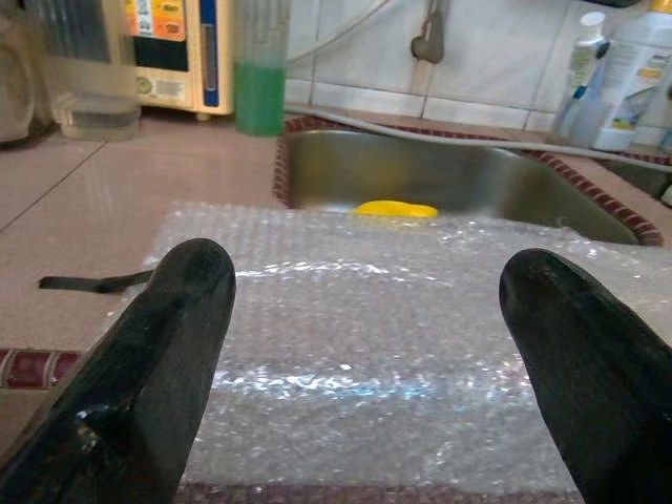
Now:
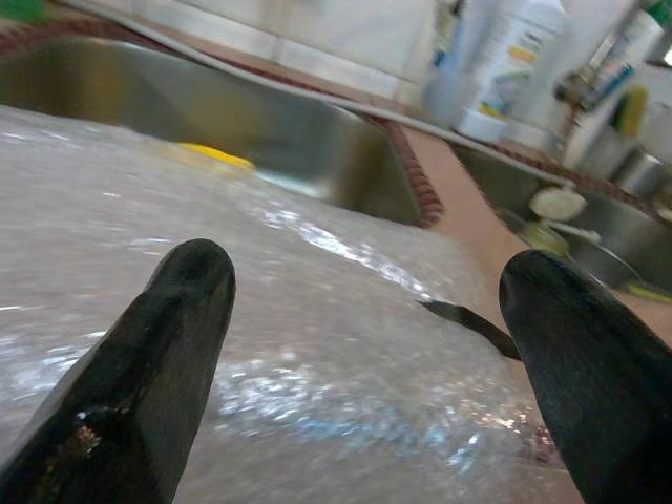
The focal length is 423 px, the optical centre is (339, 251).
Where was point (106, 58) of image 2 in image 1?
[310, 146]
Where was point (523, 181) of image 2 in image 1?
[656, 178]
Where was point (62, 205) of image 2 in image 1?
hidden
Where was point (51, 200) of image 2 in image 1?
hidden
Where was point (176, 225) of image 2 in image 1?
hidden
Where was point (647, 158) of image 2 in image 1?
out of view
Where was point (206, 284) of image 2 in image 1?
on the gripper
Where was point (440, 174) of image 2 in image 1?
[619, 193]
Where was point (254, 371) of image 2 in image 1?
out of view
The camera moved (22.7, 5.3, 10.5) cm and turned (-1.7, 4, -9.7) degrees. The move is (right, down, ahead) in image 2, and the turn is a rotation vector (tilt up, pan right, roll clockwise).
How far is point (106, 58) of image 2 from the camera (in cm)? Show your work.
Match in image 1: (310, 146)
Lens distortion: small
With the camera's turn undone = (310, 146) rotated by (1.7, -4, 9.7) degrees = (299, 126)
Shift in x = 299 - 106 = 193 px
Pixels from centre = 299 - 339 = -40 px
Depth = (focal length · move right - pixels from centre · move ahead) / shift = (423 · 22.7 - (-40) · 10.5) / 193 = (9602.1 - (-420)) / 193 = 10022.1 / 193 = 51.9 cm
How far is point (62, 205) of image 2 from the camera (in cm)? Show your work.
Match in image 1: hidden, so can't triangulate
Depth by eye ≈ 19.7 cm
